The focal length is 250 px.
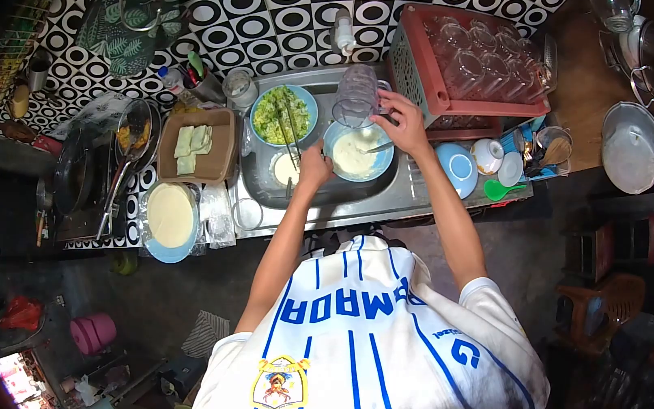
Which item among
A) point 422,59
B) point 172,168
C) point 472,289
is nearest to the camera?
point 472,289

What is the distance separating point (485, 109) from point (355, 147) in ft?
1.165

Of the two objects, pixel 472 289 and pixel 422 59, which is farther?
pixel 422 59

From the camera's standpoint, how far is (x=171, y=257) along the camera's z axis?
696 millimetres

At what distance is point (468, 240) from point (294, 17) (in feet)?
2.096

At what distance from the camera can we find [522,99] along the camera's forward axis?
454 millimetres

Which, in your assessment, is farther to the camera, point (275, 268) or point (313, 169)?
point (313, 169)

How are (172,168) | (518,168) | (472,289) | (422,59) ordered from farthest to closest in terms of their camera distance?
(172,168) > (518,168) > (422,59) > (472,289)

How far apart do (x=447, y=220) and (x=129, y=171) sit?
3.131ft

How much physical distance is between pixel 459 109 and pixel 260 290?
1.762 feet

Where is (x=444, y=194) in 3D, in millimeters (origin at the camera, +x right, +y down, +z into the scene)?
(221, -18, 433)

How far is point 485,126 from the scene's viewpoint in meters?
0.704

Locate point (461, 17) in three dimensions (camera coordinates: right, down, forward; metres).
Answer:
(0.341, -0.486, 0.439)

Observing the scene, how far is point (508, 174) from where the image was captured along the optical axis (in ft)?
2.131

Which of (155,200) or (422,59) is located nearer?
(422,59)

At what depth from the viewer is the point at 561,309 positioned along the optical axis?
1.474 meters

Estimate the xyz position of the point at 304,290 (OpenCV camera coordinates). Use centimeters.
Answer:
(-3.8, 14.0, 39.1)

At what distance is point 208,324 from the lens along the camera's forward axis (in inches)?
57.84

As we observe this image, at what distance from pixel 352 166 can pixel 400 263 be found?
1.040 feet

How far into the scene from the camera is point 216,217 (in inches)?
26.17

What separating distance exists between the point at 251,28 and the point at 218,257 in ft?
4.597

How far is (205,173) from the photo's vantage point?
0.723 metres

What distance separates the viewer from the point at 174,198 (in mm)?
706
